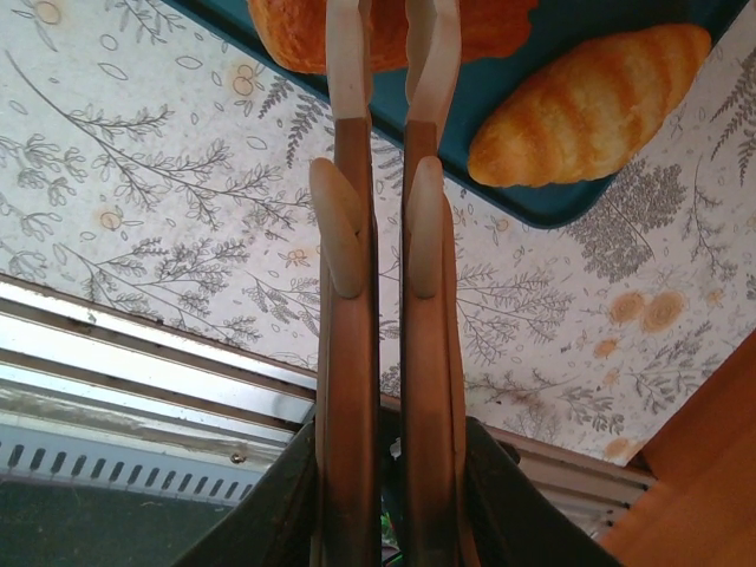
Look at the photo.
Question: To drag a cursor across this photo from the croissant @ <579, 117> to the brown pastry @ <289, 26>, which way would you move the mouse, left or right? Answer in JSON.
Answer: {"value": "left"}

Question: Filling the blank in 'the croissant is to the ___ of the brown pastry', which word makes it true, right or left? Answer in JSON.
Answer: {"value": "right"}

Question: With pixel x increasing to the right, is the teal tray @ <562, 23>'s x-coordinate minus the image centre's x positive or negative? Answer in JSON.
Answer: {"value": "positive"}

